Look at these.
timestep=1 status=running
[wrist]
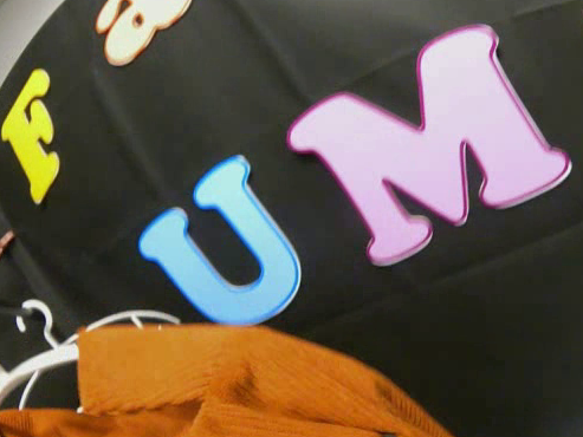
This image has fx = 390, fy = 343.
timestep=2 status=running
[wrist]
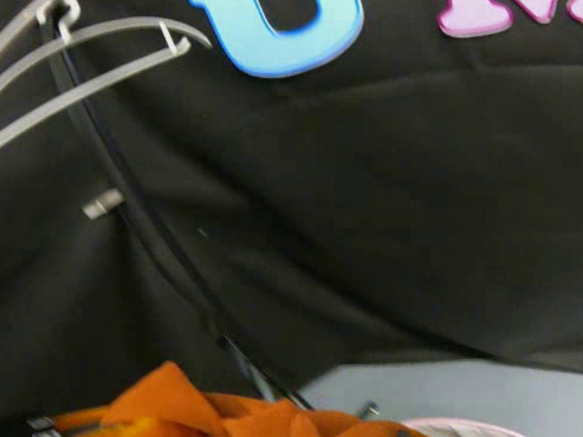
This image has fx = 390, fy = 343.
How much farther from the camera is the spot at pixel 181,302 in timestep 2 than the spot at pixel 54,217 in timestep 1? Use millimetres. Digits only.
303
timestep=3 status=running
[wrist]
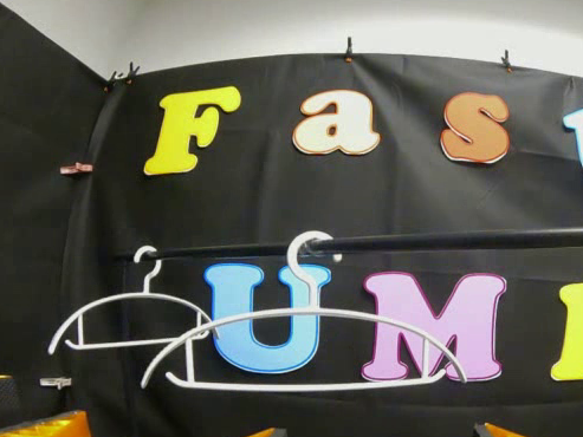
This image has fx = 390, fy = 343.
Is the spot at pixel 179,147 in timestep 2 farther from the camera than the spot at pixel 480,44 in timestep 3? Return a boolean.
False
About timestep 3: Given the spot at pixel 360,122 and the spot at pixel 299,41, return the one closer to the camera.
spot at pixel 360,122
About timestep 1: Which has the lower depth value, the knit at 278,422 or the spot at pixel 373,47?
knit at 278,422
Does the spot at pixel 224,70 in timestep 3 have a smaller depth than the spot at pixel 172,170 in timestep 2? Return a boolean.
False
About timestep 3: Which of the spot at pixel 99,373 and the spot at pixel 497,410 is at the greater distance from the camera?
spot at pixel 99,373
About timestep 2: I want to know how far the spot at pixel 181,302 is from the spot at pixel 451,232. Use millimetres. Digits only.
838
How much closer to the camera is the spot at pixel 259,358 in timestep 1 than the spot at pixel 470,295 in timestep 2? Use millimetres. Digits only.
626
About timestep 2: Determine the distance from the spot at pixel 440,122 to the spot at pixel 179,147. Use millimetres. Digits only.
569
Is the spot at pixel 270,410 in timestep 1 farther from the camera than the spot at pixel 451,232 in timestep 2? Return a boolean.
False
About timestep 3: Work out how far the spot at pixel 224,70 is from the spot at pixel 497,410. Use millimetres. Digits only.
1382
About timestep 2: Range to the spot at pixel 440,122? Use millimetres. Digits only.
568
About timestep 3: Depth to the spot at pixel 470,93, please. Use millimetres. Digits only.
984
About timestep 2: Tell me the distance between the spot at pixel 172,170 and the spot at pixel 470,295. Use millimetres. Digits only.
769
